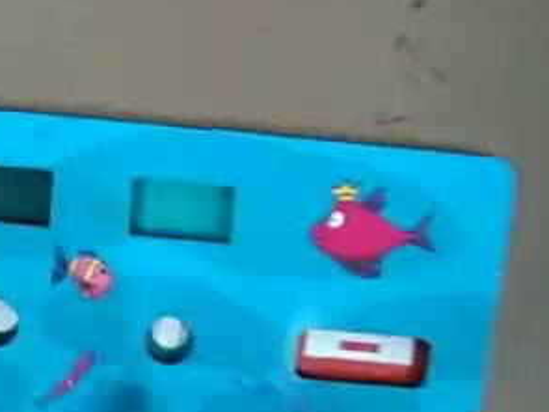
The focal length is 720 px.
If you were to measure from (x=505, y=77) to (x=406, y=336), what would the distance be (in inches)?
2.70

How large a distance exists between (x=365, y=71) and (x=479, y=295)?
63 millimetres

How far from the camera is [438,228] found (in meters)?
0.189

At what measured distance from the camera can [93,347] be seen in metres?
0.180

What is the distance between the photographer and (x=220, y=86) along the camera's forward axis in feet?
0.594

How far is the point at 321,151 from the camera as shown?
0.600ft

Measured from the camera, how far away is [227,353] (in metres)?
0.185

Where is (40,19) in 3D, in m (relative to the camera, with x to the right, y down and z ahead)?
(-0.058, -0.046, 0.174)

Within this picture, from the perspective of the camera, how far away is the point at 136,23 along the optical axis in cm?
17.7

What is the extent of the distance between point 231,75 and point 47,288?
71 mm

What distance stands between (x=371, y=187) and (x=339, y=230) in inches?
0.51

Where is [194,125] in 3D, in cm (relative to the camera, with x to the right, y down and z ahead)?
(-2.0, -2.0, 18.1)

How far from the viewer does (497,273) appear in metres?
0.192

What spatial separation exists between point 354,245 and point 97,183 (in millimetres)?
66

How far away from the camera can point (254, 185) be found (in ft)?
0.596

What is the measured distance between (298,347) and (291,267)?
0.021 meters

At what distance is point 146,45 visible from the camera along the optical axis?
17.8 centimetres

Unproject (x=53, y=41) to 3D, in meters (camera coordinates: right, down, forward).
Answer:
(-0.055, -0.041, 0.175)
